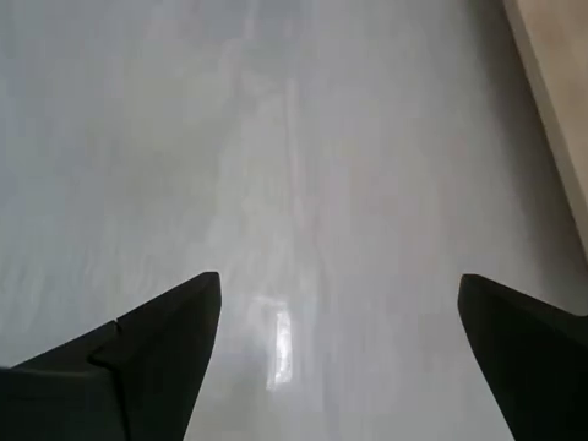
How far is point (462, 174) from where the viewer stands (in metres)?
0.30

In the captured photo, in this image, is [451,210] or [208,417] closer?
[208,417]

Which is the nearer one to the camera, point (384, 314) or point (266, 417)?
point (266, 417)

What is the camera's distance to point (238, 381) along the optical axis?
0.20 meters

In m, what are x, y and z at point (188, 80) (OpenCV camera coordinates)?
(-0.069, -0.092, 0.262)

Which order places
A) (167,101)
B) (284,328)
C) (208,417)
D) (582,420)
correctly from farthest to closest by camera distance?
(167,101) → (284,328) → (208,417) → (582,420)

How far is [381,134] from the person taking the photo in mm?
292

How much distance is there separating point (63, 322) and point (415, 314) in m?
0.19

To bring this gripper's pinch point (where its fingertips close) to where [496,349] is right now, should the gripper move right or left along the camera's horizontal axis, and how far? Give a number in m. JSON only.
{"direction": "right", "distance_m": 0.031}

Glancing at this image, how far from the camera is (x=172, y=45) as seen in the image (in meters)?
0.27

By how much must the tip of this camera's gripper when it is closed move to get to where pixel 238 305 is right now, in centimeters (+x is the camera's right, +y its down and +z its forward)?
(-4.4, 2.7, 10.8)

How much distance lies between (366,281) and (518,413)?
0.542 feet

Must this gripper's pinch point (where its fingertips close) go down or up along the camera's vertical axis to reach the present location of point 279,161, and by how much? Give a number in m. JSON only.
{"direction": "up", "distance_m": 0.058}

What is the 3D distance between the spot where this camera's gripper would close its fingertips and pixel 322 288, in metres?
0.13

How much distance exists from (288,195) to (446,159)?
13.4 cm

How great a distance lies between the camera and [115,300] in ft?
0.66

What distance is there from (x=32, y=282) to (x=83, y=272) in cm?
2.2

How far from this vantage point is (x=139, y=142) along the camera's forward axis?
236 millimetres

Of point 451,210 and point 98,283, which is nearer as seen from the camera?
point 98,283

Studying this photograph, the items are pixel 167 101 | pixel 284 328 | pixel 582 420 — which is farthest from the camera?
pixel 167 101

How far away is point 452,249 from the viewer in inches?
10.71

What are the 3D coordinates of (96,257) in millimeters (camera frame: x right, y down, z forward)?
(-101, 19, 205)

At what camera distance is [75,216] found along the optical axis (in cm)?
21.0

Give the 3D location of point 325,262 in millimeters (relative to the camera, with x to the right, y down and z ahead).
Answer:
(19, 26, 241)

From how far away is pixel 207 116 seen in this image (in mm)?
255

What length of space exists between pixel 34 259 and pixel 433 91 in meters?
0.30

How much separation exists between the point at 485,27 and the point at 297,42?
209 millimetres
